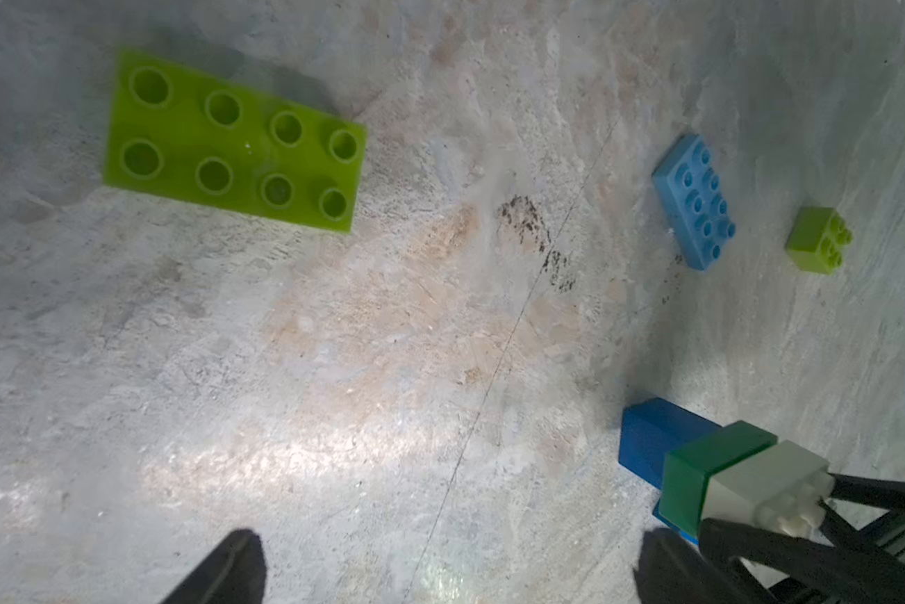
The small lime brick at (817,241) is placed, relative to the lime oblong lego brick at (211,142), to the right in this shot.
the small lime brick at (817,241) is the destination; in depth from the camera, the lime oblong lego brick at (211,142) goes farther
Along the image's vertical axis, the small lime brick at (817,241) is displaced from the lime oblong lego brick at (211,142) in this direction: down.
